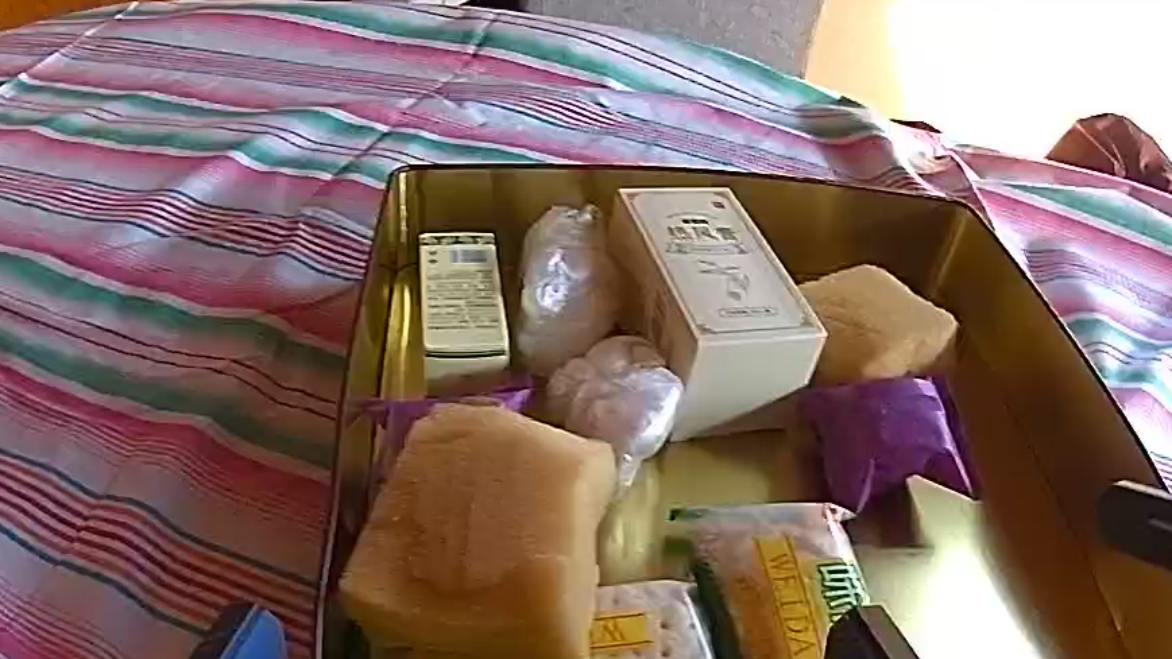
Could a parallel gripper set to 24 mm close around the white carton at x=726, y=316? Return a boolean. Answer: False
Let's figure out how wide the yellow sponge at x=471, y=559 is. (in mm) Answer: 57
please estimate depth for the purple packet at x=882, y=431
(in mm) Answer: 277
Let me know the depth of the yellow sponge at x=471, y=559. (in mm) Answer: 192
